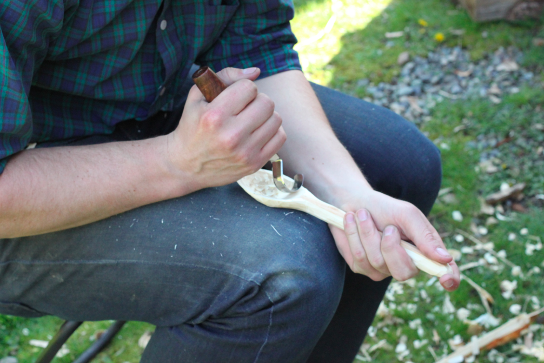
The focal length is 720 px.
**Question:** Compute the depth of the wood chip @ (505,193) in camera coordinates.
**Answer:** approx. 130.2 centimetres

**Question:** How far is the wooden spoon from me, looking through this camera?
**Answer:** approx. 78.2 centimetres

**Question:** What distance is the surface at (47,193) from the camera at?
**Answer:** approx. 71.7 centimetres

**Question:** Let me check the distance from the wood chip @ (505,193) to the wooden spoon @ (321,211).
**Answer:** approx. 63.7 centimetres

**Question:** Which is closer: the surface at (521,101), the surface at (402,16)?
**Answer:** the surface at (521,101)

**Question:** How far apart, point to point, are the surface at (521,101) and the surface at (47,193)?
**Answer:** approx. 108.2 centimetres

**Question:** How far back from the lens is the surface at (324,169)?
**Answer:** approx. 84.2 centimetres

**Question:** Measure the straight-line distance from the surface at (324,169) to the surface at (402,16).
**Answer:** approx. 117.1 centimetres

